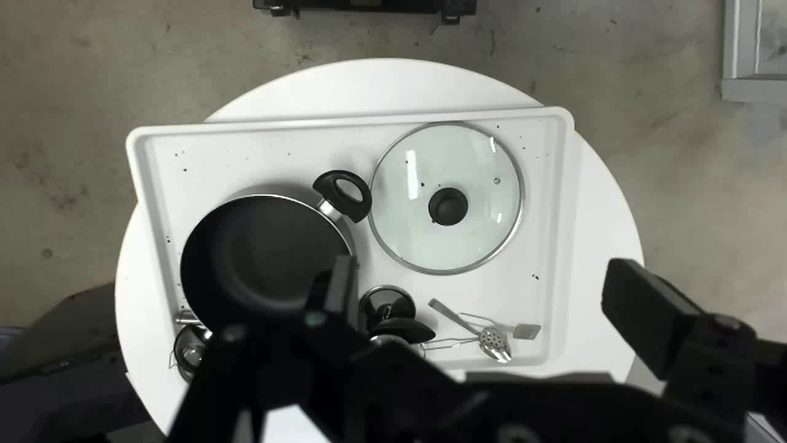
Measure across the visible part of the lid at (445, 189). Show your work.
Real span ≈ 24.5 cm
Opposite edges: (445, 123), (445, 274)
Span in pixels = 274 - 123 = 151 px
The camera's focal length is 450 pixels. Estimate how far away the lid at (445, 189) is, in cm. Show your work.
Depth = focal length · real span / span in pixels = 450 · 24.5 / 151 = 73.0 cm
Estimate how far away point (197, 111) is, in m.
1.389
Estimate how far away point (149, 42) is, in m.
1.331
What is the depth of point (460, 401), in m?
0.082
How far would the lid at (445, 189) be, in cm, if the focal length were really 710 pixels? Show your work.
Depth = focal length · real span / span in pixels = 710 · 24.5 / 151 = 115.2 cm
